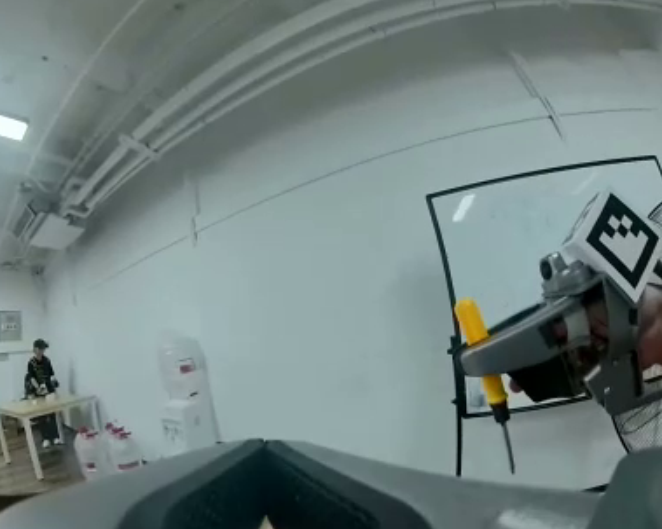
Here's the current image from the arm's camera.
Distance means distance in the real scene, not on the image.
(1) What is the direct line distance between the spot at pixel [472, 421] and the spot at pixel [27, 384]? No need to be exact.
Solution: ~4.7 m
(2) please estimate depth for the spot at pixel [27, 384]
No need to be exact.
Solution: ~1.7 m
(3) Estimate the distance between the camera and the spot at pixel [381, 198]. No need to be exact.
Solution: ~1.5 m
(4) So which is further, the spot at pixel [100, 362] or the spot at pixel [109, 456]?
Solution: the spot at pixel [100, 362]
(5) Guess how far the spot at pixel [472, 421] is from the lens. No need to be exact.
Solution: ~1.1 m
(6) What's the camera depth reading for the spot at pixel [159, 220]? No need to be exact.
Solution: ~2.0 m
